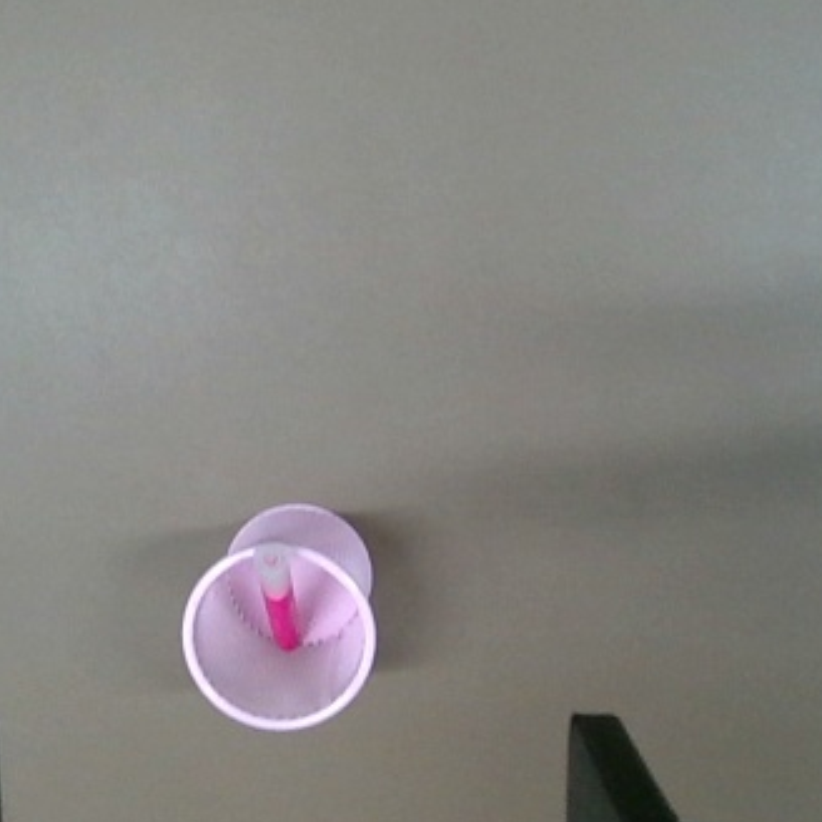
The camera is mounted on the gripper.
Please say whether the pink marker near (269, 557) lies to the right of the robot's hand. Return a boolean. false
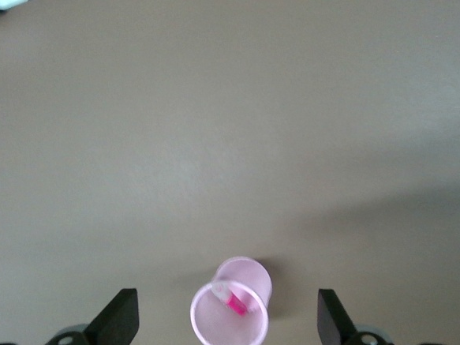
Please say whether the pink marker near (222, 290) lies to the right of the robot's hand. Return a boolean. false
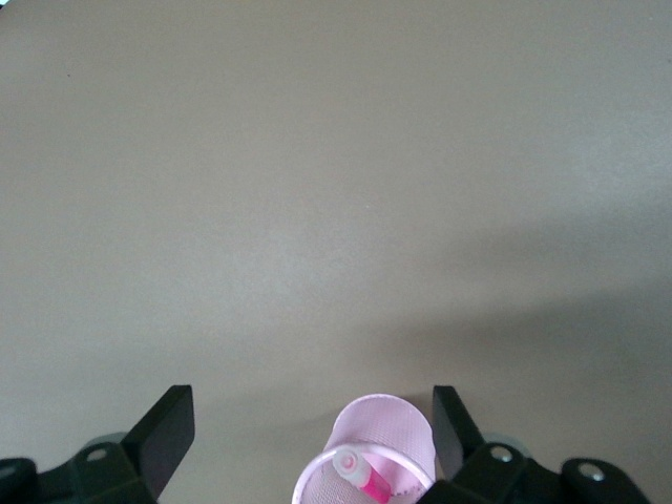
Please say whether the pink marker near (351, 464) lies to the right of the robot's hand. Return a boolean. true
